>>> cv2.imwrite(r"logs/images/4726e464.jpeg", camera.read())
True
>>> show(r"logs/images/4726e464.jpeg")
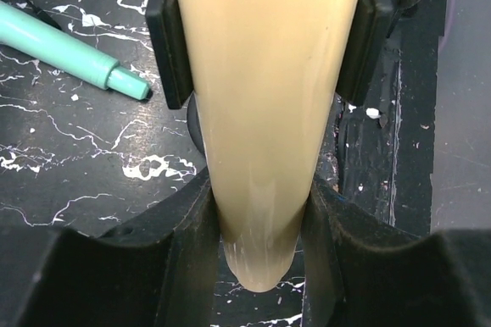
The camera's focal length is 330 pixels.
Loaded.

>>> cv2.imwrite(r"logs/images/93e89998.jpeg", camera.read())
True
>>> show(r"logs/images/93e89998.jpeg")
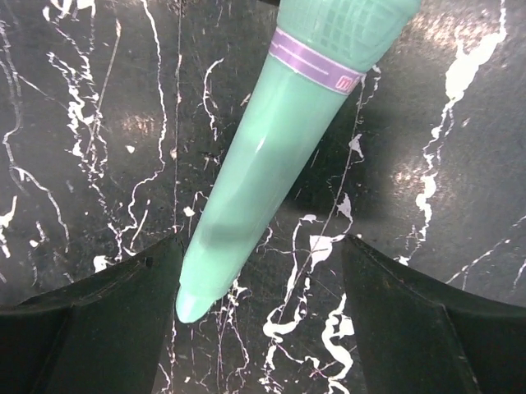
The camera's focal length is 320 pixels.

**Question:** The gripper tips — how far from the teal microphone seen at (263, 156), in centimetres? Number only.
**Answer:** 4.2

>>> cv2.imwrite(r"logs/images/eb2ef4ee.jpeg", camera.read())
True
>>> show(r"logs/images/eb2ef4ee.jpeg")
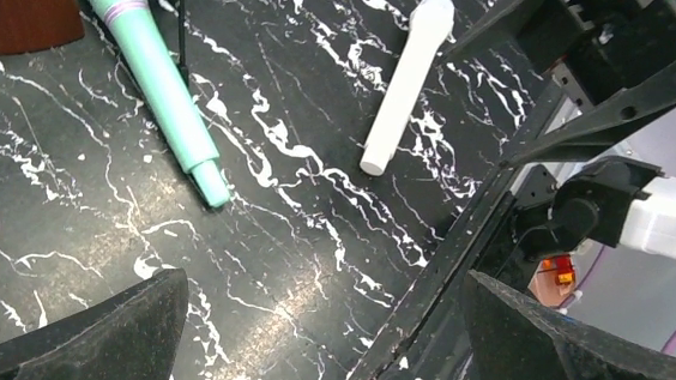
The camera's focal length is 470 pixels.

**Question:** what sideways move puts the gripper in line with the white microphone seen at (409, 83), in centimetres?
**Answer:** right by 8.3

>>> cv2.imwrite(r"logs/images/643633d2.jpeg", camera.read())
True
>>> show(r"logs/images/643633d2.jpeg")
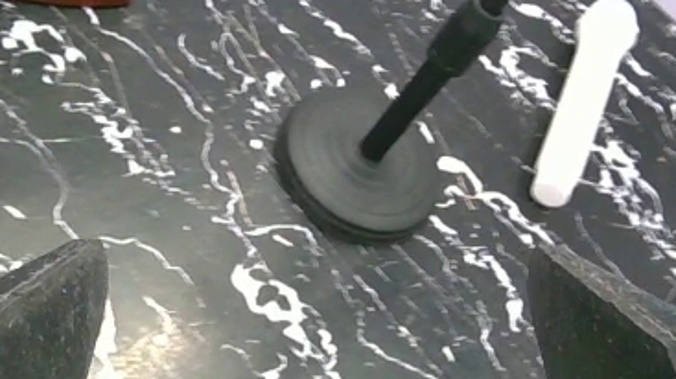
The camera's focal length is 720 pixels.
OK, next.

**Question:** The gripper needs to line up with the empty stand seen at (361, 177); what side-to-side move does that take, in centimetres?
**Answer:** right by 2.3

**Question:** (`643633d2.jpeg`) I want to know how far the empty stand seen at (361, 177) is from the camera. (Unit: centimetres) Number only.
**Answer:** 43.5

